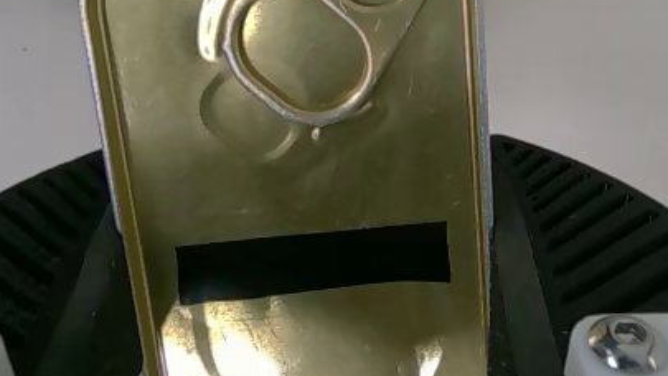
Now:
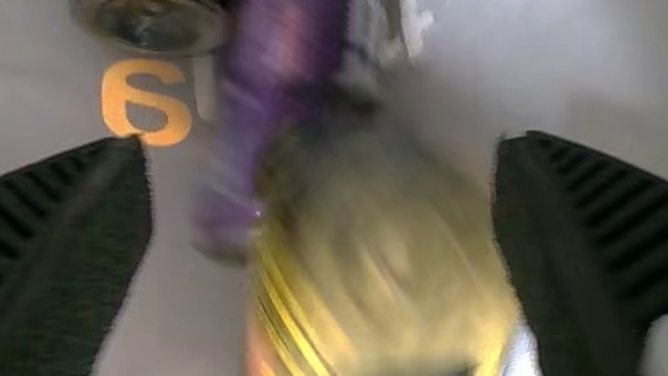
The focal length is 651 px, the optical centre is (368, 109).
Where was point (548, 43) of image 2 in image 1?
out of view
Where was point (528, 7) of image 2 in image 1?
out of view
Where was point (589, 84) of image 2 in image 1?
out of view
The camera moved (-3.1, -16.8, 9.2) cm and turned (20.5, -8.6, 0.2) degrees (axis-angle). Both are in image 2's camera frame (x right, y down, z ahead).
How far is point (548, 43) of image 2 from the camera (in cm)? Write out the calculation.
Match in image 1: out of view, so can't triangulate
Estimated depth ≈ 25.5 cm
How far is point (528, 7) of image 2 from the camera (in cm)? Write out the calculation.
Match in image 1: out of view, so can't triangulate
Estimated depth ≈ 26.0 cm
